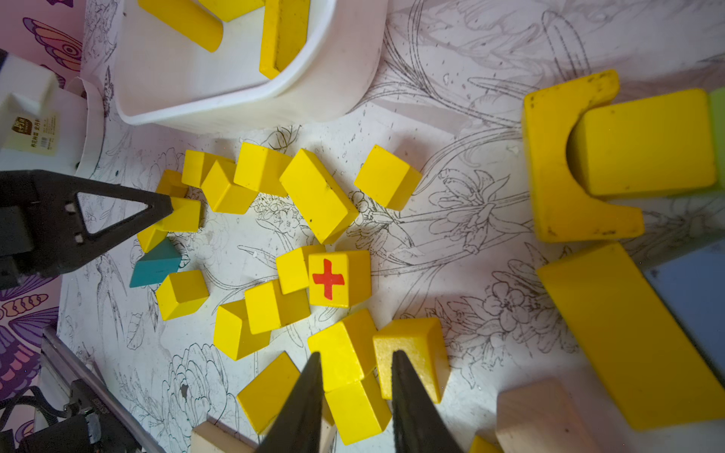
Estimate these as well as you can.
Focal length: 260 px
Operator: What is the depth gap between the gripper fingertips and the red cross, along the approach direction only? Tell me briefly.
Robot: Close to 5.6 centimeters.
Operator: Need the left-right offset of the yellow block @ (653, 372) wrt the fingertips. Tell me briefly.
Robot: About 10.9 centimeters to the right, I think.
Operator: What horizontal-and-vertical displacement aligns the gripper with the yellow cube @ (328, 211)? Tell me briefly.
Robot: 1.9 centimeters to the left and 1.8 centimeters up, roughly.
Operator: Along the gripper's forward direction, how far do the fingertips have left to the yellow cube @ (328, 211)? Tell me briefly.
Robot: Close to 9.1 centimeters.
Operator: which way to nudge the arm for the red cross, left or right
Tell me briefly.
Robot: Easy: left.
